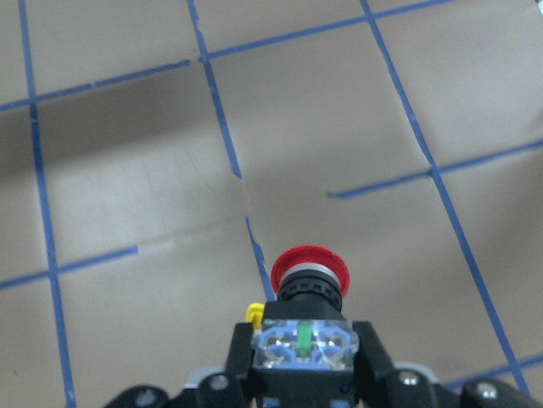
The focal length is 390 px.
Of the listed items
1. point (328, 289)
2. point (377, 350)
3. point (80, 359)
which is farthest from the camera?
point (80, 359)

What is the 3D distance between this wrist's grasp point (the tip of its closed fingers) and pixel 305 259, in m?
0.04

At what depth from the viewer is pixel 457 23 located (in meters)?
0.55

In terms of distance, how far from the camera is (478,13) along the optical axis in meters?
0.55

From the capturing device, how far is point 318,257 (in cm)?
18.3

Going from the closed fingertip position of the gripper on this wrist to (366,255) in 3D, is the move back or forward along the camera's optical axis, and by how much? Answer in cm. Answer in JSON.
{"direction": "forward", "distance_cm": 30.1}

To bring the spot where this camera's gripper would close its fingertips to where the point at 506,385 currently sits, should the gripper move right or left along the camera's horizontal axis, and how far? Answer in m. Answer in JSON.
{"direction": "right", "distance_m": 0.052}

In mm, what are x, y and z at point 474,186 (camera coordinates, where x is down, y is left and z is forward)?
(-18, -244, 481)

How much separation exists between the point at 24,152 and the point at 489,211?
23.15 inches

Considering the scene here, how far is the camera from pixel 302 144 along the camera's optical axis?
500 mm

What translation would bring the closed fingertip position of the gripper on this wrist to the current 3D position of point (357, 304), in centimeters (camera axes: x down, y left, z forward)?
(5.7, -8.1, 28.6)

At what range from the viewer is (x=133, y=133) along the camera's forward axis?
508 millimetres

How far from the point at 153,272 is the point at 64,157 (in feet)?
0.63

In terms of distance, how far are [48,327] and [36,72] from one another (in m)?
0.34

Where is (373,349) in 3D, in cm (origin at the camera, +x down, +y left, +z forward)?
(5.0, -3.3, 13.3)

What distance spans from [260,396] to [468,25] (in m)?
0.59

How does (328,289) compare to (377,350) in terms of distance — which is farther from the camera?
(328,289)

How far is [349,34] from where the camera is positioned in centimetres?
54.4

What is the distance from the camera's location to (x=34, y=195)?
48.7 centimetres

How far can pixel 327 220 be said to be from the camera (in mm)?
473

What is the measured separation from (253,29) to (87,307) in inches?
16.46

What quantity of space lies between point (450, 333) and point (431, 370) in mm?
45

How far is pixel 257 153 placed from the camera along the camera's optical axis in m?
0.50

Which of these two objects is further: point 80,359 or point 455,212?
point 455,212

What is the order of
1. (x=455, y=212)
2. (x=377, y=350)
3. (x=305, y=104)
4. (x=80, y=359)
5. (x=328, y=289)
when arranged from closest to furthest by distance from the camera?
(x=377, y=350) → (x=328, y=289) → (x=80, y=359) → (x=455, y=212) → (x=305, y=104)

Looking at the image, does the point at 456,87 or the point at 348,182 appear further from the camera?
the point at 456,87

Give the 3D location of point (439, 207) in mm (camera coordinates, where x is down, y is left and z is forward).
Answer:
(8, -197, 475)
